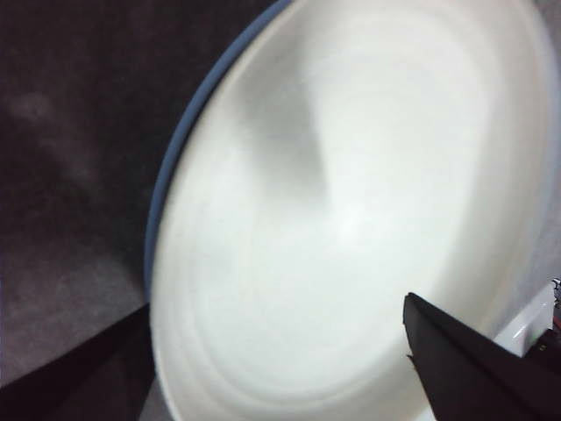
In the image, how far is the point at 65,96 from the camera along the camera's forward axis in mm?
113

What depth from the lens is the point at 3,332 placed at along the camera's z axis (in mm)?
124

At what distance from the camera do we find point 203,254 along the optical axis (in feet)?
0.43

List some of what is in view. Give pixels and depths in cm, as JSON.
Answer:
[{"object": "white plate", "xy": [351, 220], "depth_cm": 17.4}, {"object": "blue plate", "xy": [170, 158], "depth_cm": 13.4}]

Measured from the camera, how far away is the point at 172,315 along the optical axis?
0.393ft

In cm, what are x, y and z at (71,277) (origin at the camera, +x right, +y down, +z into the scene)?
(-7.0, 2.2, 13.0)

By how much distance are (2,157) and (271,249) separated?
9.0 centimetres

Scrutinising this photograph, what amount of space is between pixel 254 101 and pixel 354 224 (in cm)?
7.9

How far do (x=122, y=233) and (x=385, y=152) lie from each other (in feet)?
0.36

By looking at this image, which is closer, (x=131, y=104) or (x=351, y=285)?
(x=131, y=104)

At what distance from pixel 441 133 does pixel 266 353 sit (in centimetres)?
12.8

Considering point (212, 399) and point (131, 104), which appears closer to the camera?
point (131, 104)

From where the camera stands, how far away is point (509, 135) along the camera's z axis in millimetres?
208

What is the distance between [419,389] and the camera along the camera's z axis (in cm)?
21.1

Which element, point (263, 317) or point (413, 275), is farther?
point (413, 275)

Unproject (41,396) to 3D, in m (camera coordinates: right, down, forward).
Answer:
(-0.045, 0.034, 0.073)

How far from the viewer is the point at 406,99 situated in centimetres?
16.7

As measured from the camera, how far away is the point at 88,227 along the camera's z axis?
128 mm
